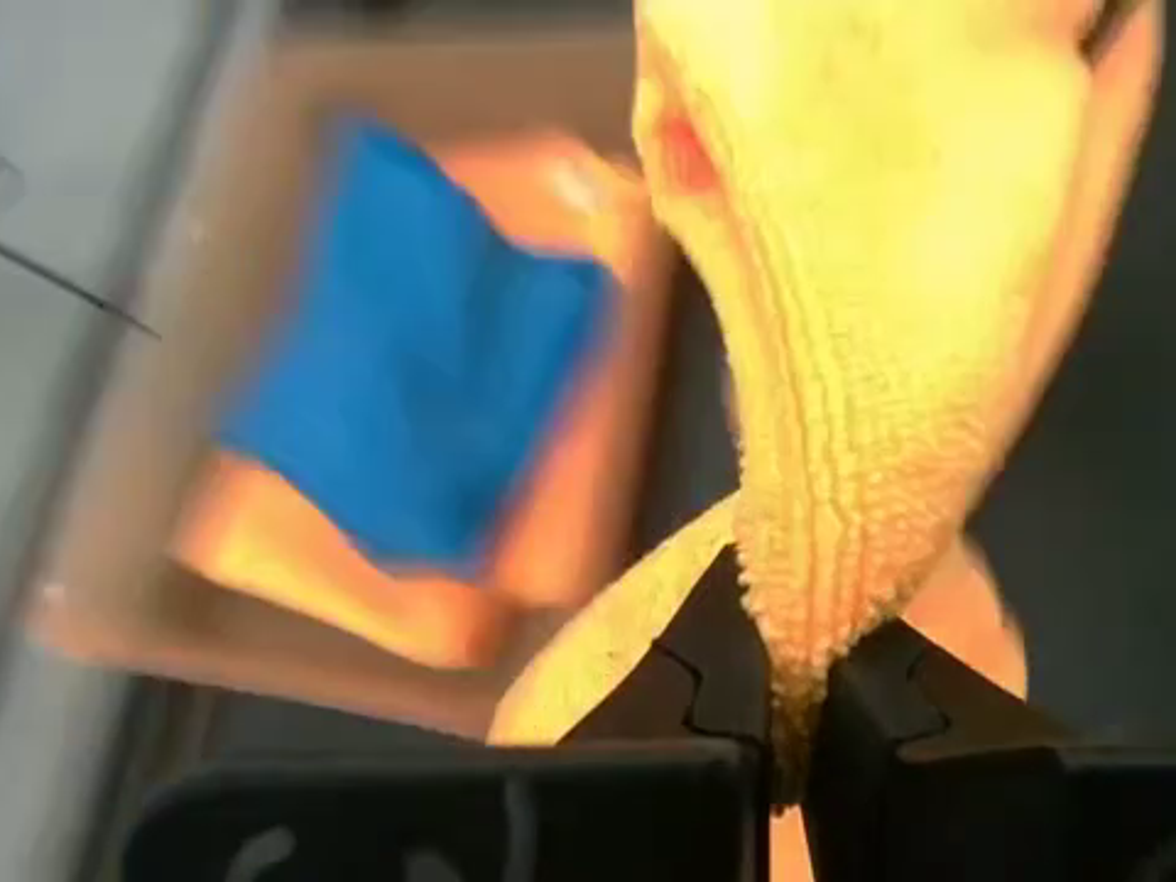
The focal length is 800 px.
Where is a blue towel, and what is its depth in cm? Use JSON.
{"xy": [432, 341], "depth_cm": 29.5}
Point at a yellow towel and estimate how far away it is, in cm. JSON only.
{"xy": [890, 138], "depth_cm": 9.4}
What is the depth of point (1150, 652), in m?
0.254
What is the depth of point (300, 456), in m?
0.274
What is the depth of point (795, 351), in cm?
8.4
